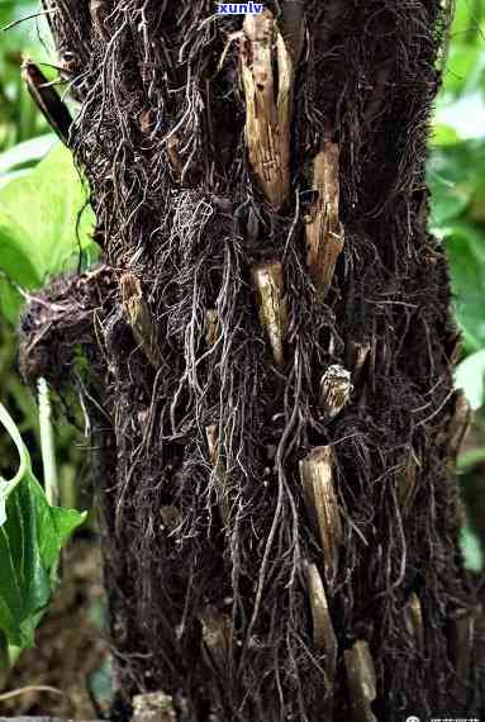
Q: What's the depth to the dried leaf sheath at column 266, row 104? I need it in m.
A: 0.510m
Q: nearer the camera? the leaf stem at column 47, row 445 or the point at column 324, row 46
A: The point at column 324, row 46
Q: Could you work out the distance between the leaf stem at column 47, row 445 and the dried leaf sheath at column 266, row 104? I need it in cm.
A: 24.3cm
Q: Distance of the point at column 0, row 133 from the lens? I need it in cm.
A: 90.0cm
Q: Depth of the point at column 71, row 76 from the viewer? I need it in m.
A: 0.576m
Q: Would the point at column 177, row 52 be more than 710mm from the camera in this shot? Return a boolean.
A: False
